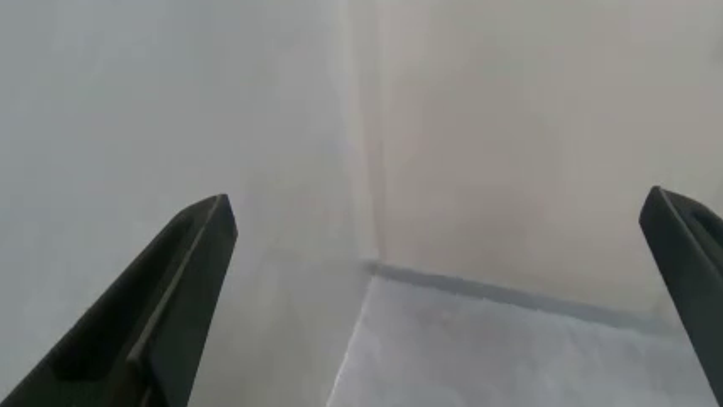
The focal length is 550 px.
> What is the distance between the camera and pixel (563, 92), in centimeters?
53 cm.
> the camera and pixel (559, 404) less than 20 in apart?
No.
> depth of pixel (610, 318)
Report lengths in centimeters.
82 cm.
